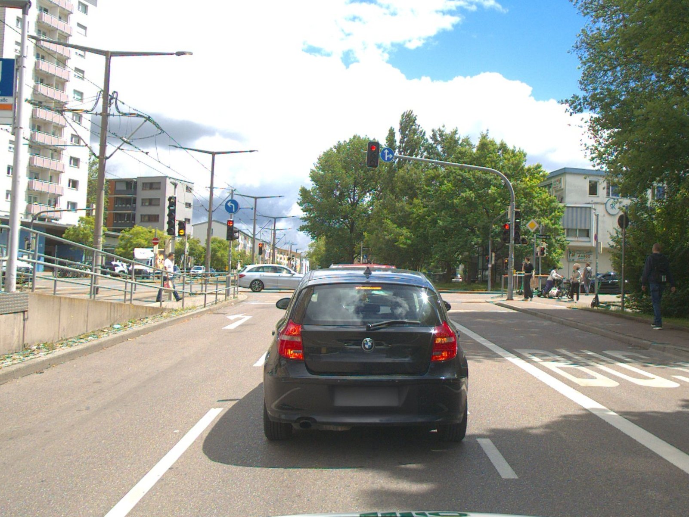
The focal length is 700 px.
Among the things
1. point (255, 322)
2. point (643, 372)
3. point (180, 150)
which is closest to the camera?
point (643, 372)

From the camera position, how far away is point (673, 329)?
1561 centimetres

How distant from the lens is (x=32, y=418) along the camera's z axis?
21.7ft

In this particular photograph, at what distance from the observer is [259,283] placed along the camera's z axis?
36834 mm

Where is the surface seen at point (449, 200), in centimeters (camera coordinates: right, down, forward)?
(915, -481, 6003)

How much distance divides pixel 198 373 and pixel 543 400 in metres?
4.51

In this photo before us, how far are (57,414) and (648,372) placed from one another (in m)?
7.70

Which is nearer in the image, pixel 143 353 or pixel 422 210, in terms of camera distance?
pixel 143 353

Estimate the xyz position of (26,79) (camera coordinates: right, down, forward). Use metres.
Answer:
(-4.58, -2.45, 10.23)

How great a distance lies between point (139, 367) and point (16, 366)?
1554 mm

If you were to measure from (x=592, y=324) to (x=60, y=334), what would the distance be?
11817 millimetres

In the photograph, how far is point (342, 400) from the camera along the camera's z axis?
5.11m

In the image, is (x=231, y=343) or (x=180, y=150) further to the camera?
(x=180, y=150)

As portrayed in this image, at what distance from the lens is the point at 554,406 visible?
7.42 metres

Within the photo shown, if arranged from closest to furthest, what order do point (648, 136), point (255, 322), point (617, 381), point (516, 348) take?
point (617, 381) → point (516, 348) → point (648, 136) → point (255, 322)

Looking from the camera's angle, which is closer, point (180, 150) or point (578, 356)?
point (578, 356)

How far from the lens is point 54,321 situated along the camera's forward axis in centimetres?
1115

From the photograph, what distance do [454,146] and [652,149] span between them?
5570 cm

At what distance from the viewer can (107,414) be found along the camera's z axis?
6.87 m

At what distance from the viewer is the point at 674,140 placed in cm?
1385

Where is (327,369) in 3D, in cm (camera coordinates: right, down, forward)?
(-13, 79, 526)

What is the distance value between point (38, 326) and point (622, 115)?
43.4 feet

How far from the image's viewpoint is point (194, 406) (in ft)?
23.7
